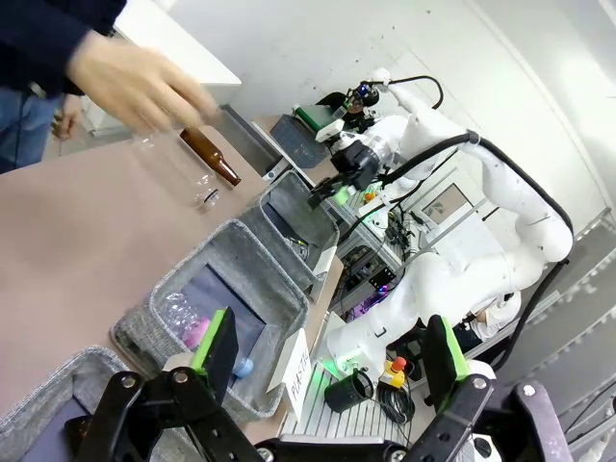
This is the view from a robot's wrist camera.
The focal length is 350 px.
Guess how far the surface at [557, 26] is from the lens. 7.5 feet.
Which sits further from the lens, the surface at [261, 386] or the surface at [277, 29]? The surface at [277, 29].
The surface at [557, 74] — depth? 8.3 feet.
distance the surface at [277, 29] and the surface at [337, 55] 2.2 feet.
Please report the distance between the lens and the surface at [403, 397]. 3.4 feet.
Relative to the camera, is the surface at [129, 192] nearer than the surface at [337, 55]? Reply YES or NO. YES.
